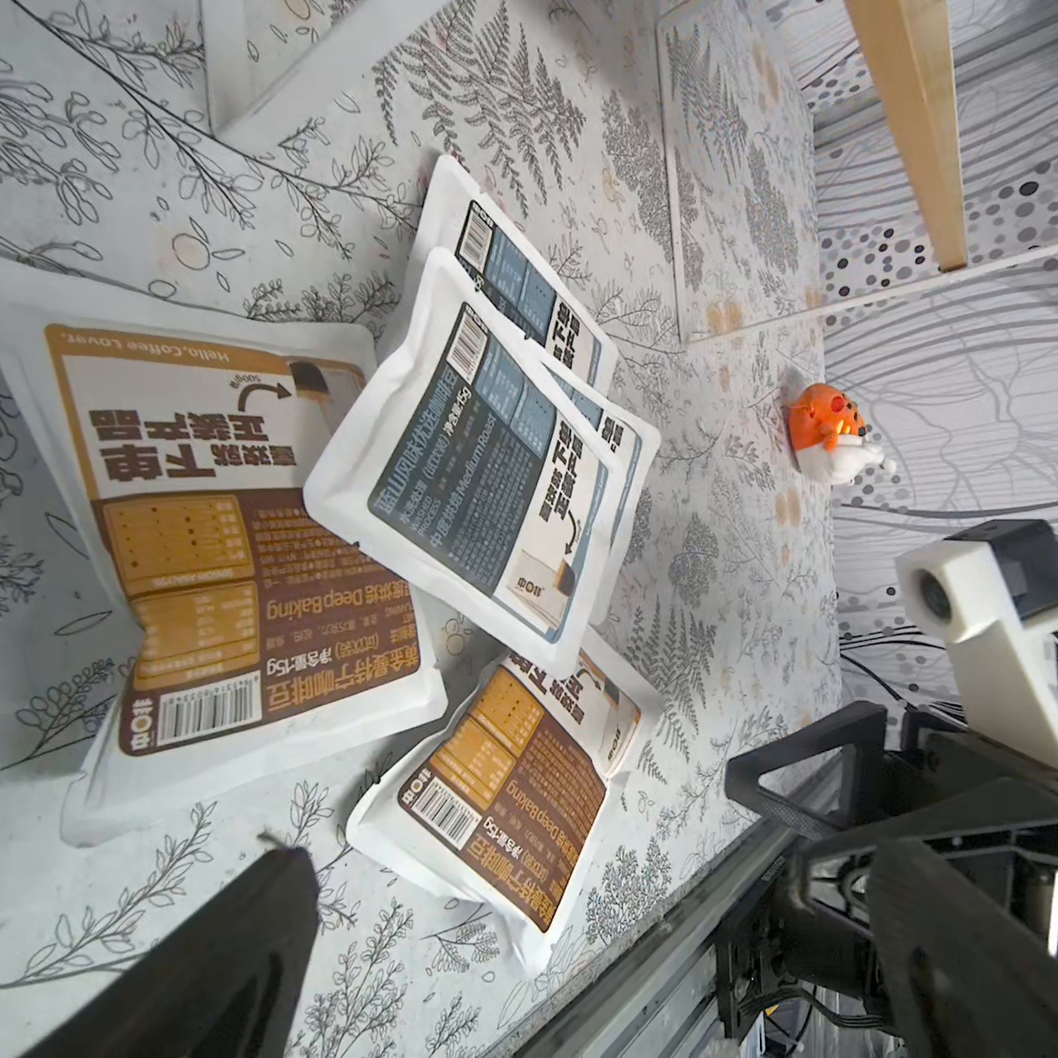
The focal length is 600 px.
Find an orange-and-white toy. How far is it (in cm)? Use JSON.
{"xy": [829, 428], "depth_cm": 53.7}
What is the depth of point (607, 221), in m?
0.337
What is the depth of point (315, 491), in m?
0.159
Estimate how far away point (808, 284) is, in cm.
66.8
